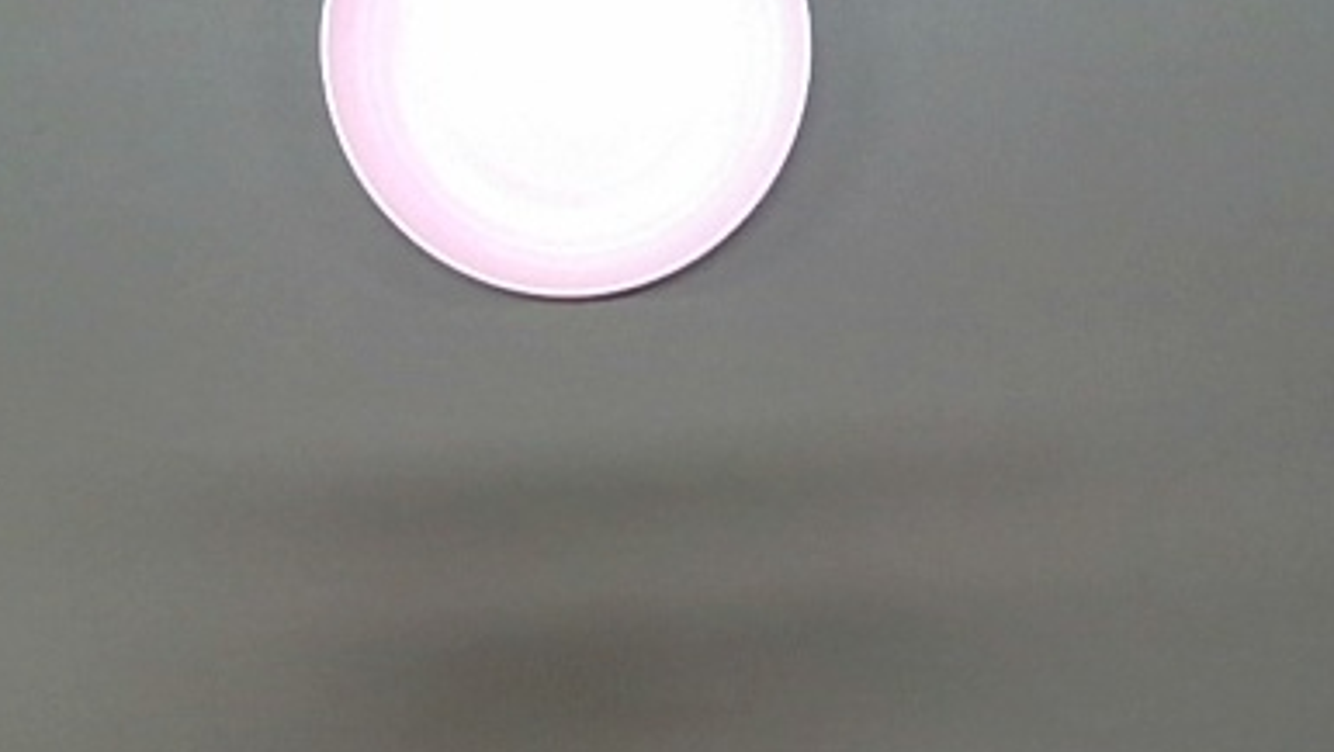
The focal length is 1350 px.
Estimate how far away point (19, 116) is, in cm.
57.5
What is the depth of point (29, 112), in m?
0.574
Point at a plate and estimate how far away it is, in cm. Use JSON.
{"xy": [566, 5], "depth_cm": 55.8}
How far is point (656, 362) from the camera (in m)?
0.587
